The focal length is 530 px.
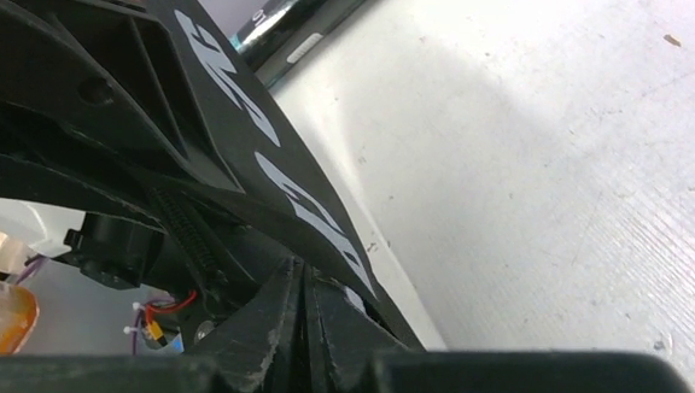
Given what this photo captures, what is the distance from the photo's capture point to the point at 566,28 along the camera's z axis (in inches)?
15.03

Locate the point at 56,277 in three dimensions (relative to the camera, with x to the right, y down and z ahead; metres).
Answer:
(-0.436, 0.122, 0.749)

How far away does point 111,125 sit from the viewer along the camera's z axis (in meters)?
0.137

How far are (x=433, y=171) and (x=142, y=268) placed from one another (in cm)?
26.9

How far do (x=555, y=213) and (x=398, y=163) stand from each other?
0.443 ft

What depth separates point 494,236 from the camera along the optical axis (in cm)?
35.2

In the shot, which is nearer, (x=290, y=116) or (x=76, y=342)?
(x=290, y=116)

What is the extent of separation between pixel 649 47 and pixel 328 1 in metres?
0.297

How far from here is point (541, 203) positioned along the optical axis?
0.341 metres

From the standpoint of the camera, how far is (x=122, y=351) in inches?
22.35

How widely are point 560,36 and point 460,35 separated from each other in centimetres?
8.6

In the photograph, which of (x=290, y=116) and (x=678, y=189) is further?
(x=290, y=116)

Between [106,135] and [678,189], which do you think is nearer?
[106,135]

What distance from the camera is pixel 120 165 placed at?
15.2cm

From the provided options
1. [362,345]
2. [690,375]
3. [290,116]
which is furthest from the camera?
[290,116]

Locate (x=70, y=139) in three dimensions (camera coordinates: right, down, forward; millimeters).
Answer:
(-78, -16, 142)

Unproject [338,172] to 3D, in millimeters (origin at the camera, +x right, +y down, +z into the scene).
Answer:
(-9, -21, 466)

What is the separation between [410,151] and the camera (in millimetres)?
426

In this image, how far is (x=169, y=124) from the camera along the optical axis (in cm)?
16.5

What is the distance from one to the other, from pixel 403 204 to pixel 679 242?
7.16 inches

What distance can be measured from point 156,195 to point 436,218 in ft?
0.848

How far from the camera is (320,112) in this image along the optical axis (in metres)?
0.516

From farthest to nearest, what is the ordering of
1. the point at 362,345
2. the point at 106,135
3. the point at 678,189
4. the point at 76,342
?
the point at 76,342
the point at 678,189
the point at 106,135
the point at 362,345
